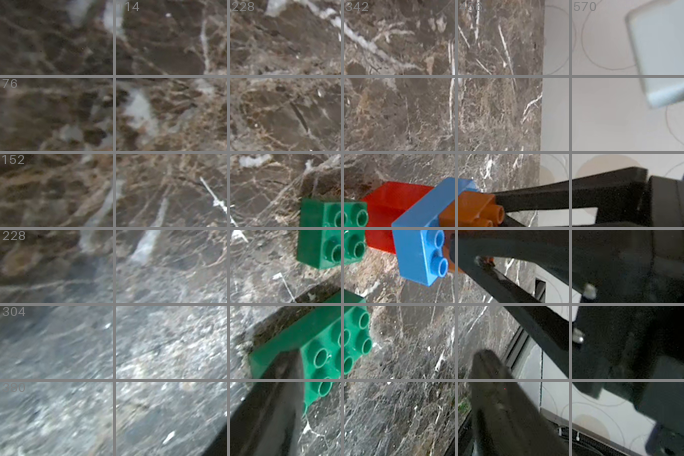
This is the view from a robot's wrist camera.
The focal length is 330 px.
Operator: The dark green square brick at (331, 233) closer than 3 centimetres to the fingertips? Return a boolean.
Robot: False
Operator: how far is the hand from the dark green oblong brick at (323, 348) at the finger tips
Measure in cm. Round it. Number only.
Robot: 8
